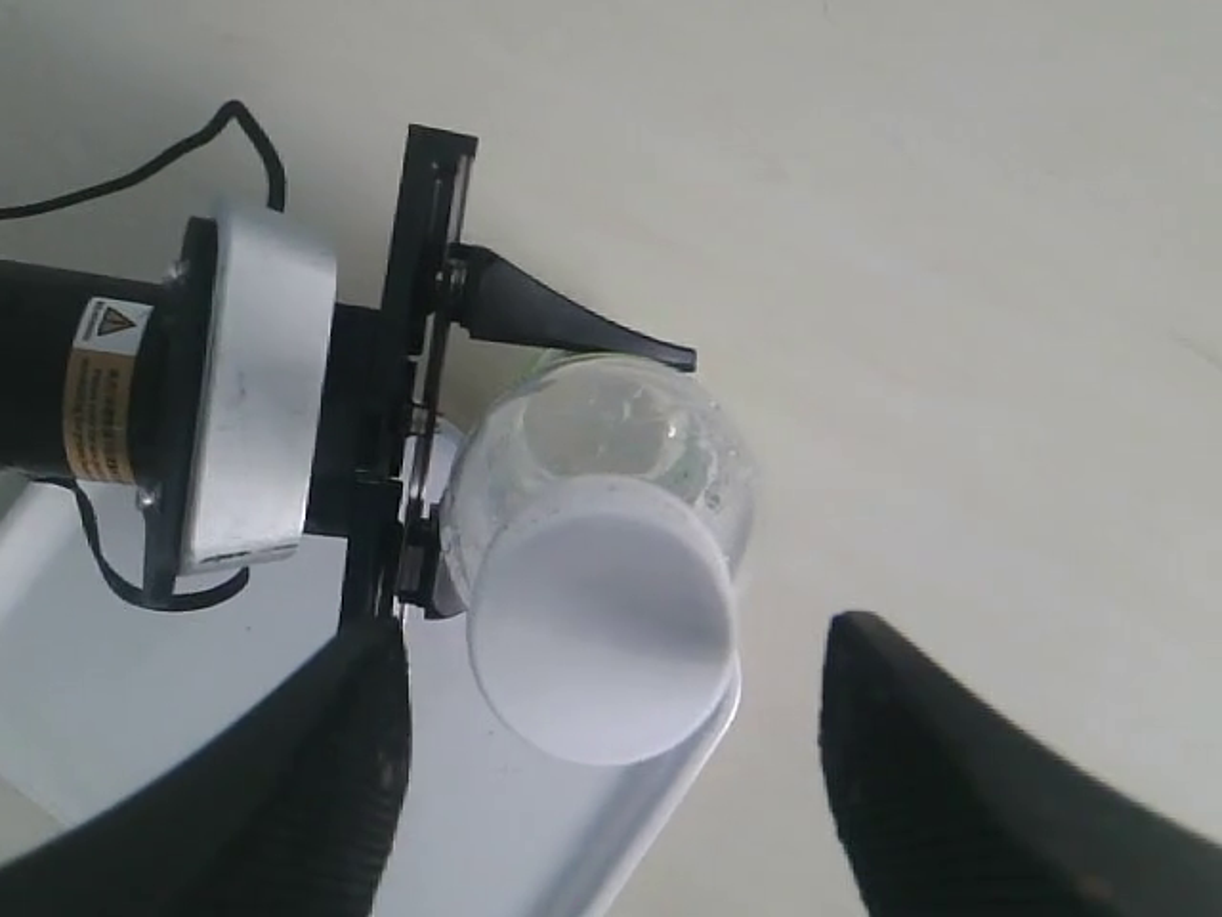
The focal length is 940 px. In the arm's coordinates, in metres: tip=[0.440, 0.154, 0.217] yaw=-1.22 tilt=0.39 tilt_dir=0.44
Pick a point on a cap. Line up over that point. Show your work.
Cap: at (602, 640)
Where the gripper would land: (620, 663)
Gap right in the picture ~ -0.003 m
Gap up in the picture ~ 0.003 m
Picture right, in the arm's axes = (cos(yaw), sin(yaw)) = (cos(-1.22), sin(-1.22)) = (0.344, -0.939)
Picture up, in the arm's axes = (-sin(yaw), cos(yaw)) = (0.939, 0.344)
Move = gap right * picture right + gap up * picture up = -0.003 * (0.344, -0.939) + 0.003 * (0.939, 0.344) = (0.002, 0.004) m
Goal = tip + move = (0.440, 0.154) + (0.002, 0.004) = (0.442, 0.158) m
Length of the move = sqrt(0.002**2 + 0.004**2) = 0.004 m
Lined up before the move (within 0.02 m)? 0.004 < 0.02, so yes
